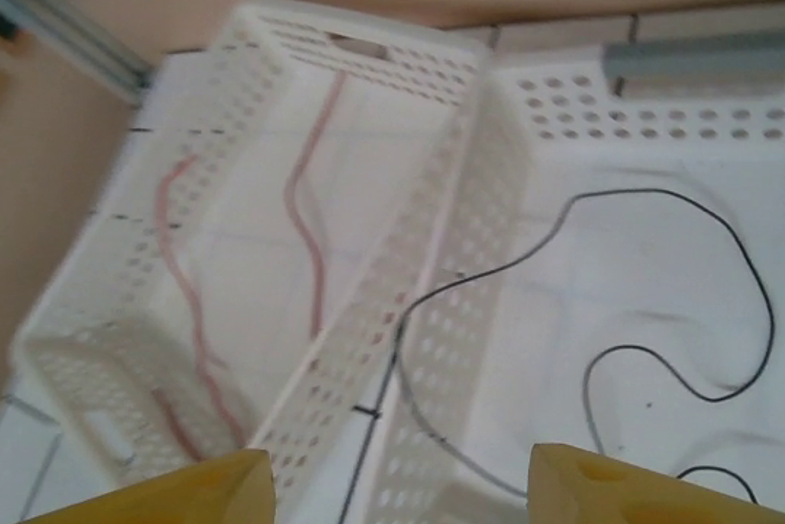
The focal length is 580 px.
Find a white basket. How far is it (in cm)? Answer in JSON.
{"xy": [104, 339], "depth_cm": 48.5}
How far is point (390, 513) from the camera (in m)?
0.28
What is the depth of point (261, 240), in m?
0.47
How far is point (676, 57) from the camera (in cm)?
26.6
